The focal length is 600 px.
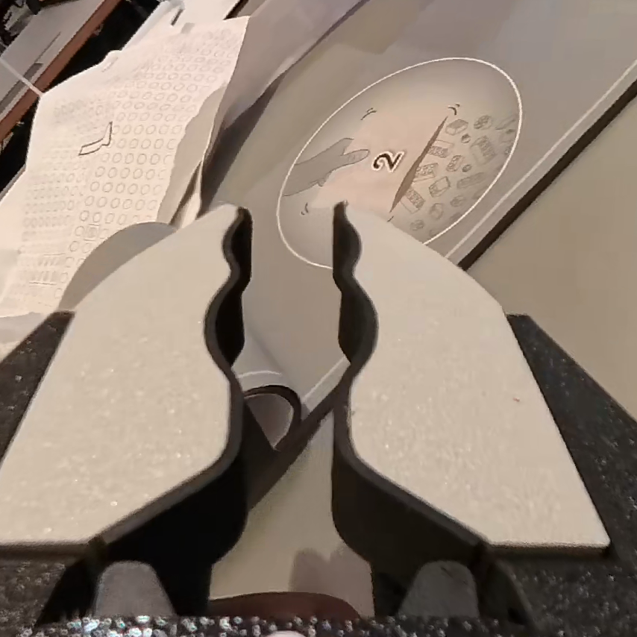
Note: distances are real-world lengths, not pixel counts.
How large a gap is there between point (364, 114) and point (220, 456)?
0.726 ft

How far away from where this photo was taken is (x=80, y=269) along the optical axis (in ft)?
0.842

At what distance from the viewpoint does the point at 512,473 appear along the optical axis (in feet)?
0.239

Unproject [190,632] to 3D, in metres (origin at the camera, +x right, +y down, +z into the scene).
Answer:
(-0.011, 0.026, 0.054)

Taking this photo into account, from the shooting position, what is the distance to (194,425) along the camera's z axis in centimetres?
7.6

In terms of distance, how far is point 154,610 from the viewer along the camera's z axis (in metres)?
0.058

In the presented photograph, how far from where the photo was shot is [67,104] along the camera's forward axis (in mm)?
373

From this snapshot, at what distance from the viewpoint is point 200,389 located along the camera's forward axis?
0.081 meters

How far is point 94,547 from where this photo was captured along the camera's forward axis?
0.063 metres

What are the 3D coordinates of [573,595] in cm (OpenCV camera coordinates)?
(2.4, 2.6, 6.2)

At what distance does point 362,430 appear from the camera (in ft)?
0.252

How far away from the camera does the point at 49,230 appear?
1.148ft

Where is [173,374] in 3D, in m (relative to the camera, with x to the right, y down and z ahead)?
(-0.020, 0.007, 0.083)
